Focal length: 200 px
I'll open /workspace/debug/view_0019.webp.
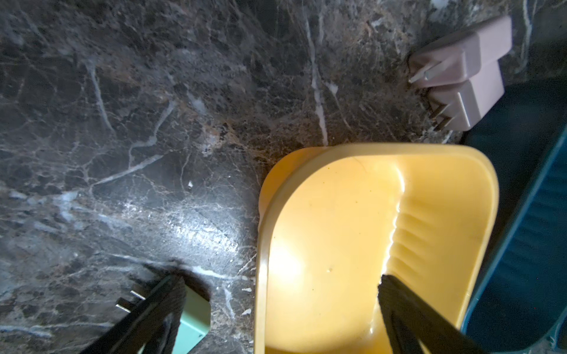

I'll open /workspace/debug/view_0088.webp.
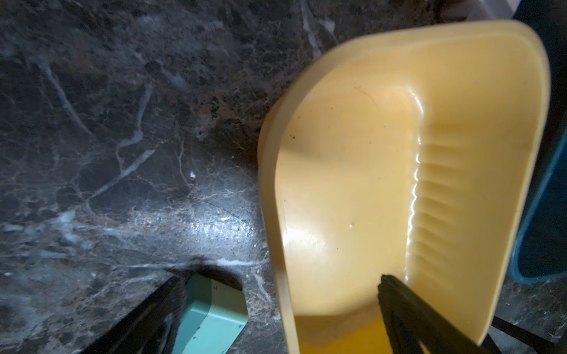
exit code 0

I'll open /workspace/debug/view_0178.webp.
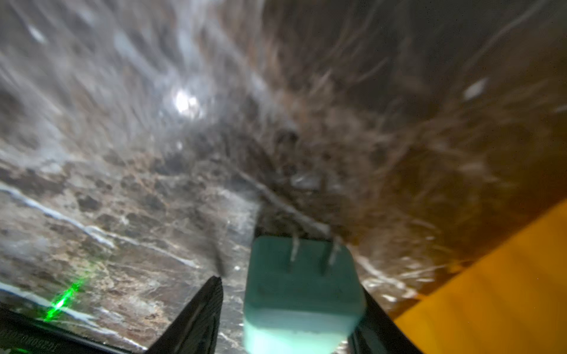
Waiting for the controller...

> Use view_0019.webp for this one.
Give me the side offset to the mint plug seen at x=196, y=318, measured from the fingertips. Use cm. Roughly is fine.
left 6 cm
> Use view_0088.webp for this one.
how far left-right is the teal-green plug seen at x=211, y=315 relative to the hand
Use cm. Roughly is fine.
left 4 cm
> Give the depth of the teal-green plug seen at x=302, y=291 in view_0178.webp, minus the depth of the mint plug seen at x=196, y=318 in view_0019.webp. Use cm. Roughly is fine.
-8 cm
